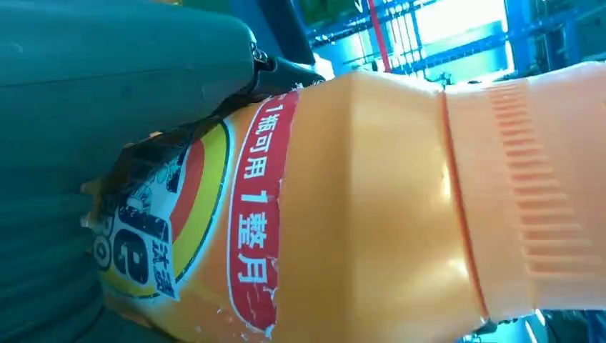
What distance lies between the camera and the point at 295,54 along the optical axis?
2.073 feet
